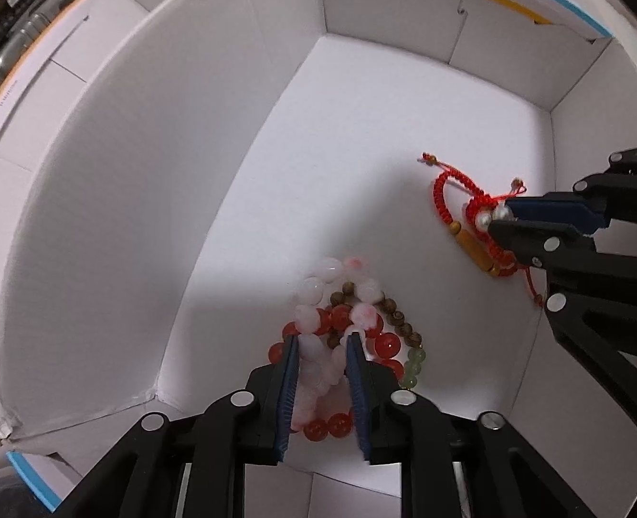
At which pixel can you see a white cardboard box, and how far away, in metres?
(237,162), 0.181 metres

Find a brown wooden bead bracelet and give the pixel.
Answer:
[402, 324]

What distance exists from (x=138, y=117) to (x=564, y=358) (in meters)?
0.242

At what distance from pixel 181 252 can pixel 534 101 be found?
310 mm

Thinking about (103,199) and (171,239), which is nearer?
(103,199)

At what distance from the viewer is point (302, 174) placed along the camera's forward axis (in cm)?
18.2

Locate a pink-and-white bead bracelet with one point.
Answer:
(319, 296)

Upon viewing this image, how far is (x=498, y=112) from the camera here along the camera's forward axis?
187mm

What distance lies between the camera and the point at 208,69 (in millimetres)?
118

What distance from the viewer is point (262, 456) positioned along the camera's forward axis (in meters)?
0.062

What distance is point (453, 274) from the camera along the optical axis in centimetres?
16.3

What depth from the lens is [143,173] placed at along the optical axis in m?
0.109

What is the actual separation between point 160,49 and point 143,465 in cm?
14.1

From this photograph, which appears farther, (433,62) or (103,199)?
(433,62)

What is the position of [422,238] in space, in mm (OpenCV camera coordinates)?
(62, -13, 169)

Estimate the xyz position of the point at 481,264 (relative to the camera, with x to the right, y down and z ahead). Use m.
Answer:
(0.099, 0.002, 0.159)

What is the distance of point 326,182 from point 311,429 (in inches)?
5.67

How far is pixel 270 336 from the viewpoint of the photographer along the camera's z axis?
0.533ft

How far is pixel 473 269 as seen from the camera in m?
0.163

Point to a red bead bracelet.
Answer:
[386, 346]

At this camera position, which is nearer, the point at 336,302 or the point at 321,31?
the point at 336,302
